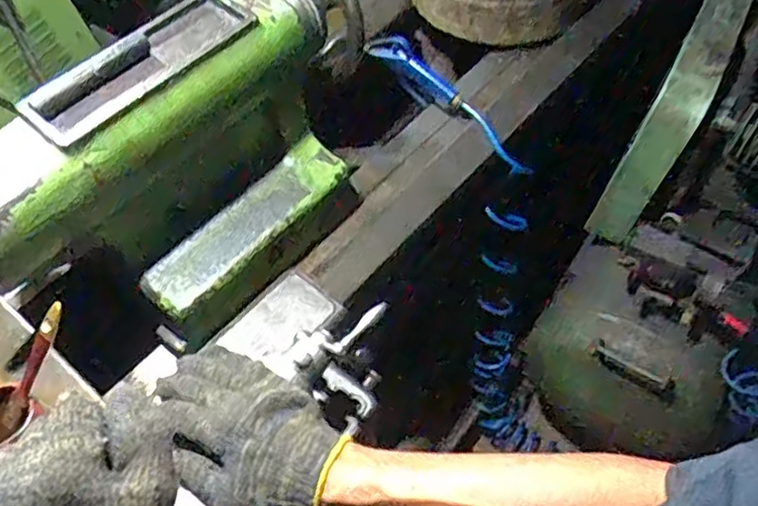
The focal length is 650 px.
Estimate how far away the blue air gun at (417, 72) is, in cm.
98.7
